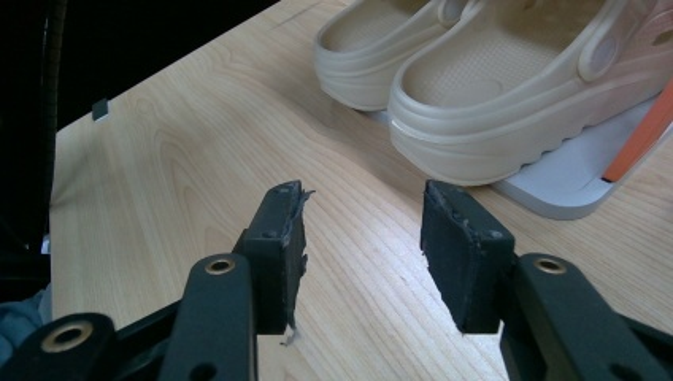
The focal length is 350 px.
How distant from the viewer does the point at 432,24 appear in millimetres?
240

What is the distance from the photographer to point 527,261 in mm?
70

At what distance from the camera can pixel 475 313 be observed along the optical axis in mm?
78

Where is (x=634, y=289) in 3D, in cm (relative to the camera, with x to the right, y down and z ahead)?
(13.9, 4.7, 16.0)

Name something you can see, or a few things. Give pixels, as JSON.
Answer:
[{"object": "clogs", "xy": [492, 88]}]

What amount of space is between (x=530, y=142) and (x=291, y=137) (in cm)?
18.7

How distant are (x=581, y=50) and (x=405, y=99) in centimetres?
8.6

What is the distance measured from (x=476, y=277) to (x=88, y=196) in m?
0.38

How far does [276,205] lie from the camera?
3.47 inches

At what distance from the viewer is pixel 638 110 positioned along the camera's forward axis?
209 mm

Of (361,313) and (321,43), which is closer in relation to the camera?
(361,313)

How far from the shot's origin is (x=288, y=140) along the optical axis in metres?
0.30

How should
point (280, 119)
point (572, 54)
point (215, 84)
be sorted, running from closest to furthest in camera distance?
point (572, 54) → point (280, 119) → point (215, 84)

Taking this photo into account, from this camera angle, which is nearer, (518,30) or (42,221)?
(518,30)

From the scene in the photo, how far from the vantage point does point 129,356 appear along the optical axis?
0.199 feet

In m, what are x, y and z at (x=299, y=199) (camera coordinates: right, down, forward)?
(-0.010, 0.003, 0.096)

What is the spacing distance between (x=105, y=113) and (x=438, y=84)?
16.63 inches

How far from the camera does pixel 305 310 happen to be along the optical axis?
0.652ft
